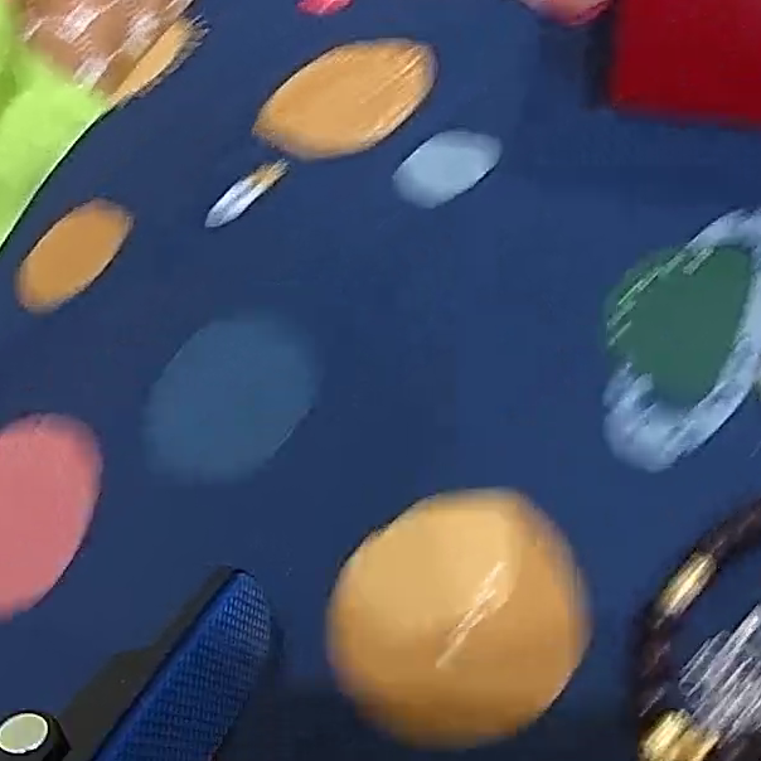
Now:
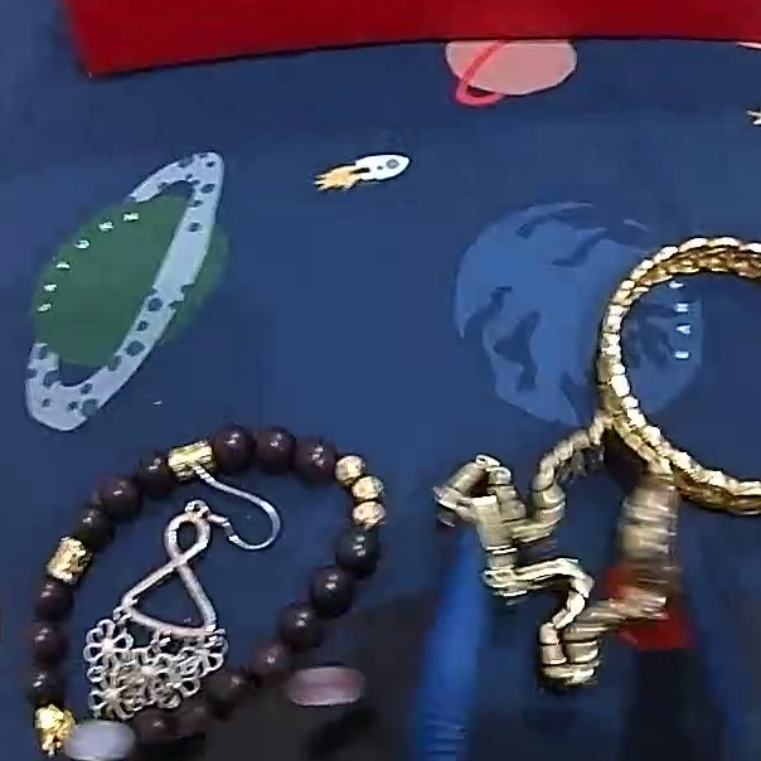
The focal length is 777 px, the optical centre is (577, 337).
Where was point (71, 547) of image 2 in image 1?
[698, 571]
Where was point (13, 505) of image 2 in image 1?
[605, 526]
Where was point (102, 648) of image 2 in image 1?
[702, 677]
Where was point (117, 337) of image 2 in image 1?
[711, 377]
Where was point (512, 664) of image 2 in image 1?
out of view
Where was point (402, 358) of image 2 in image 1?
out of view
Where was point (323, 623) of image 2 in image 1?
out of view
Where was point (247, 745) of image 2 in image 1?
on the gripper
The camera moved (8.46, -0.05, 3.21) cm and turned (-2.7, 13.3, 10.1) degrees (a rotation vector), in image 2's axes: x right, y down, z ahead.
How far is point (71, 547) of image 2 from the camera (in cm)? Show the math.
Match in image 1: (698, 571)
Lens distortion: too large to triangulate
Depth ≈ 11.2 cm
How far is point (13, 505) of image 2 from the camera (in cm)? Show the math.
Match in image 1: (605, 526)
Lens distortion: too large to triangulate
Depth ≈ 11.7 cm
